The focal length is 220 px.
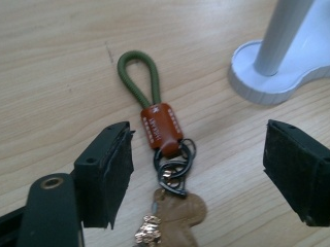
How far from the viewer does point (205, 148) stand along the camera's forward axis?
16.5 centimetres

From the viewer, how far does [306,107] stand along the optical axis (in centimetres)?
17.7

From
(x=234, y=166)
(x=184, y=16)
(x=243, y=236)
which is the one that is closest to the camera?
(x=243, y=236)

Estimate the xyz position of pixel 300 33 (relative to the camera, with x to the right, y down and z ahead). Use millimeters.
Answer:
(127, -84, 201)

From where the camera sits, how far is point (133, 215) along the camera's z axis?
14.6 centimetres

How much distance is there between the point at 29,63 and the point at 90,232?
164 millimetres

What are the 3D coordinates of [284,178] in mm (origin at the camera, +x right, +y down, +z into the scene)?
(47, 22, 85)

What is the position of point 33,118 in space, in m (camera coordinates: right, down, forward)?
(-0.106, -0.004, 0.185)

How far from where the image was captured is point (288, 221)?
139 millimetres

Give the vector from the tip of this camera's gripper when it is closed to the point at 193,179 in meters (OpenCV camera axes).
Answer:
(0.005, 0.032, 0.042)

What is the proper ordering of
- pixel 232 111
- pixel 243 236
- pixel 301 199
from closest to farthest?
pixel 301 199, pixel 243 236, pixel 232 111

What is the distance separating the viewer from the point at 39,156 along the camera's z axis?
6.66 inches

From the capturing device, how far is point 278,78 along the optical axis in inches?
6.94

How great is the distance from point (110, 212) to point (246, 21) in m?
0.227

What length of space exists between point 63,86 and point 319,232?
0.220 meters

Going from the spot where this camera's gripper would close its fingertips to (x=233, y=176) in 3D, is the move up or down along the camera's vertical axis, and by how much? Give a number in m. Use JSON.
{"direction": "down", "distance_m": 0.030}

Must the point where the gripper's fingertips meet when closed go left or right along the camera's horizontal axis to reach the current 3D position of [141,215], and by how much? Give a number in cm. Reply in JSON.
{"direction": "left", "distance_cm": 3.0}

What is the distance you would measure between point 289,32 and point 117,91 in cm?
13.6

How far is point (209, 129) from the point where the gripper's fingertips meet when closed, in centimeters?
6.2

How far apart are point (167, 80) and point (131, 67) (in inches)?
1.43

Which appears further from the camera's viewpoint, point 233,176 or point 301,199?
point 233,176

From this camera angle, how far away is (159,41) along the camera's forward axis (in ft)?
0.717

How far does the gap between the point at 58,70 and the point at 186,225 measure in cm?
17.1

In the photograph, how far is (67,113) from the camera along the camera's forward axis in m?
0.185

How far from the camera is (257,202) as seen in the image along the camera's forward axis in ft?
0.478

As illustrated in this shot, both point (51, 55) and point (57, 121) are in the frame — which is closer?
point (57, 121)

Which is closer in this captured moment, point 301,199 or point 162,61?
point 301,199
